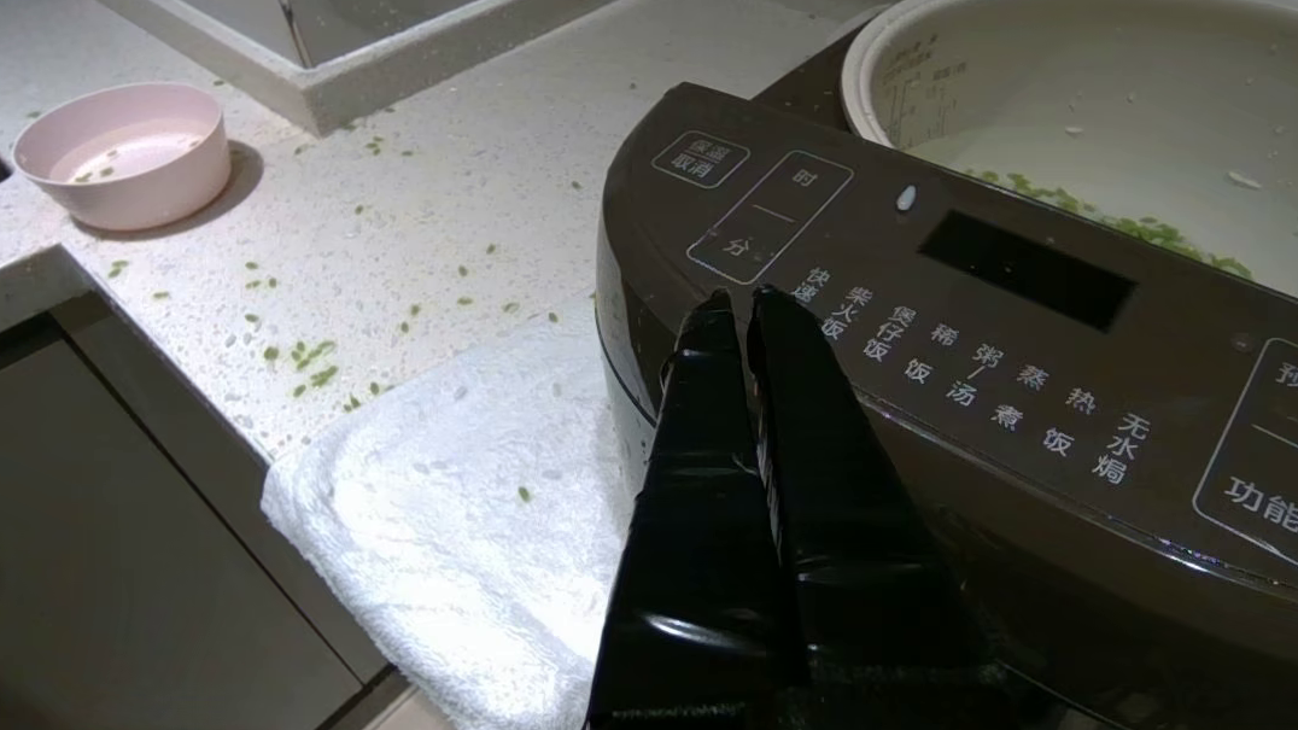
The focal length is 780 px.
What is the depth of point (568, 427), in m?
0.382
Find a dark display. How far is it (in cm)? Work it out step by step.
Position in the image: (970, 245)
Edges: (934, 230), (1120, 307)
Apparent span = √((1120 − 934)² + (307 − 230)²) = 201 px
Real span ≈ 4.2 cm
Distance = focal length × real span / apparent span = 780 × 4.2 / 201 = 16.3 cm
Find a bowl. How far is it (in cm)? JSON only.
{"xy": [123, 155], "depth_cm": 53.3}
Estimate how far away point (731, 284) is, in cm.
17.4
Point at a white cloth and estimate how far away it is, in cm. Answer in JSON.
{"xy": [466, 567], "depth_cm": 33.3}
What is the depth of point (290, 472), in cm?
37.0
